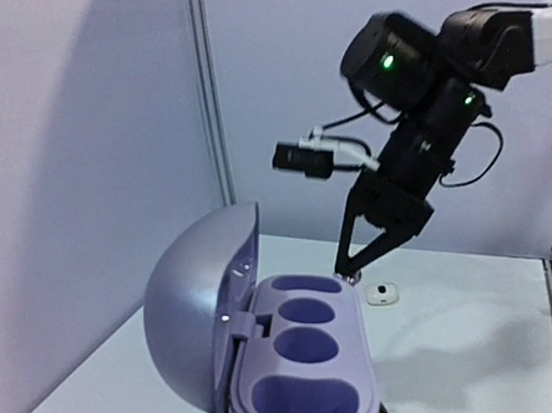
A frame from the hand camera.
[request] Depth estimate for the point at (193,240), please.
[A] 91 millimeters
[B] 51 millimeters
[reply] A
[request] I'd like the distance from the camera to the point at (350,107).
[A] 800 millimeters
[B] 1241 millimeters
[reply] A
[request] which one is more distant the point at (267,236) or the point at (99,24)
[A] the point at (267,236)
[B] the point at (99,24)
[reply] A
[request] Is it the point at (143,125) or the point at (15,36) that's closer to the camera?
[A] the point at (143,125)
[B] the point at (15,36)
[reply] B
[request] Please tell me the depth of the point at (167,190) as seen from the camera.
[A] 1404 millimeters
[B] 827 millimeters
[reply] B
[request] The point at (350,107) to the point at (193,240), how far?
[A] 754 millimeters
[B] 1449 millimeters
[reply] A
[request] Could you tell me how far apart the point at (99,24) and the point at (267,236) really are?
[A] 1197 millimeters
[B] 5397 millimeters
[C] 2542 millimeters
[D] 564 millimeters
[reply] D
